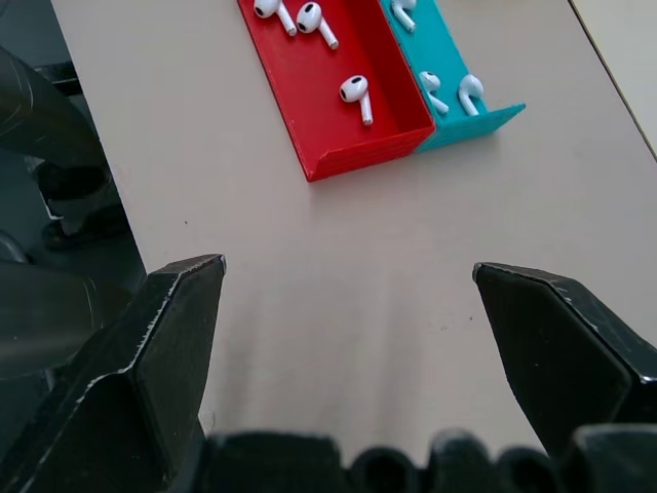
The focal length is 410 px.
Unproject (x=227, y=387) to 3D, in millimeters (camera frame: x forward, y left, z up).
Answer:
(187, 44, -66)

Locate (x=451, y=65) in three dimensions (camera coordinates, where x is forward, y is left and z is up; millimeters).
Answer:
(275, -87, 123)

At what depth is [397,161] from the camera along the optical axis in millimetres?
245

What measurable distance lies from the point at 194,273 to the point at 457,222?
0.19m

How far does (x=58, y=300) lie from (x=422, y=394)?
1.060 feet

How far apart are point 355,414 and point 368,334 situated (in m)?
0.04

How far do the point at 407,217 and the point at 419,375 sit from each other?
88 millimetres

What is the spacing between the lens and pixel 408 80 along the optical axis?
9.14 inches

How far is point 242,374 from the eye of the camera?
190 mm

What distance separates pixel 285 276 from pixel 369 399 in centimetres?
7.4

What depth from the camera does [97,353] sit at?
59 millimetres

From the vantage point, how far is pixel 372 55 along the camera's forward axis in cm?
25.5

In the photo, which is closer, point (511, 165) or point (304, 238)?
point (304, 238)

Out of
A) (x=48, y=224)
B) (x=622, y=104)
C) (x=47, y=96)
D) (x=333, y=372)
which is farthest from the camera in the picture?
(x=48, y=224)

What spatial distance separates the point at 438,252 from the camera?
23.4cm

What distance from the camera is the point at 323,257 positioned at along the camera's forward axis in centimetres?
21.6

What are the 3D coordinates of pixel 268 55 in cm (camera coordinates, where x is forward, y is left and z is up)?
(24.2, 3.3, 11.3)

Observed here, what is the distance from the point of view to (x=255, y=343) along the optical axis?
0.640 ft

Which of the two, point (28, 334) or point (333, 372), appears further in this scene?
point (28, 334)

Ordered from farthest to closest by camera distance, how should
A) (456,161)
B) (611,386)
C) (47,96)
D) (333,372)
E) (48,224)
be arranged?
(48,224)
(47,96)
(456,161)
(333,372)
(611,386)

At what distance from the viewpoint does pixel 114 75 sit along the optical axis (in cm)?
21.4

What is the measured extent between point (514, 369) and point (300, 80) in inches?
8.19

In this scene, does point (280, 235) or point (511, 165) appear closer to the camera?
point (280, 235)
